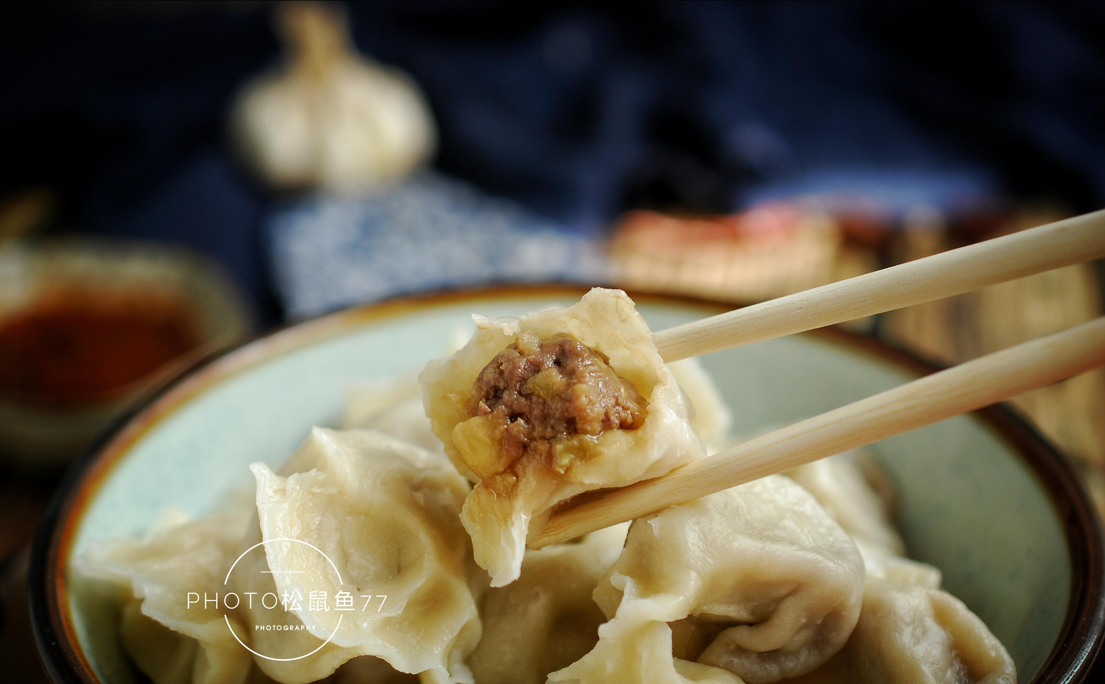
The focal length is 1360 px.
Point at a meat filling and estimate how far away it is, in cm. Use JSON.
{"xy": [554, 394], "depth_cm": 20.9}
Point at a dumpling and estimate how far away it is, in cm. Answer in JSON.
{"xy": [555, 417], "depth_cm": 20.9}
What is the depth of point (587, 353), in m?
0.215
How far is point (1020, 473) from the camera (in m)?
0.252
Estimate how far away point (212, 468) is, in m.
0.280
